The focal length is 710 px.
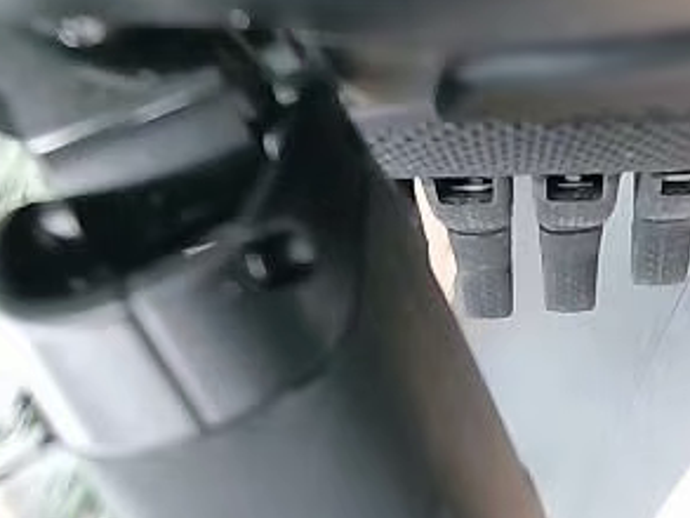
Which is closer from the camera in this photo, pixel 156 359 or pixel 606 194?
pixel 156 359

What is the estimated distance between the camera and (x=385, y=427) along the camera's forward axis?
6.1 cm

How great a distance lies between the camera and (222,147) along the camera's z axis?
0.059m

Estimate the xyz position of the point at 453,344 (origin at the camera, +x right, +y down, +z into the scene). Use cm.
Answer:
(1.1, 0.9, 7.0)

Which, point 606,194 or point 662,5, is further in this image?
point 606,194

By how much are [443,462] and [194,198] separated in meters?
0.031

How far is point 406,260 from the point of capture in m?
0.065

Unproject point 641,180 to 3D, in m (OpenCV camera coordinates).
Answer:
(0.054, -0.015, 0.126)

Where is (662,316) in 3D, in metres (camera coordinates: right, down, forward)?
(0.190, 0.032, 0.403)

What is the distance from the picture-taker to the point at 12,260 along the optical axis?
59 mm

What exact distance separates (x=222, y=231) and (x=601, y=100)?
0.108ft

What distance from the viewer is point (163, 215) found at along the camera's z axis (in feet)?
0.200

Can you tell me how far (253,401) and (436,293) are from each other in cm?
2.2

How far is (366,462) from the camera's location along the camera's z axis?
0.060 m

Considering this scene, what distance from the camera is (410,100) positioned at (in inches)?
2.56

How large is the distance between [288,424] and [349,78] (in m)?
0.029

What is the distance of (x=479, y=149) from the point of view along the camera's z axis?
0.081 metres

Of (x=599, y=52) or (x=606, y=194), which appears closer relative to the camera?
(x=599, y=52)

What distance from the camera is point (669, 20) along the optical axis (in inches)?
1.95
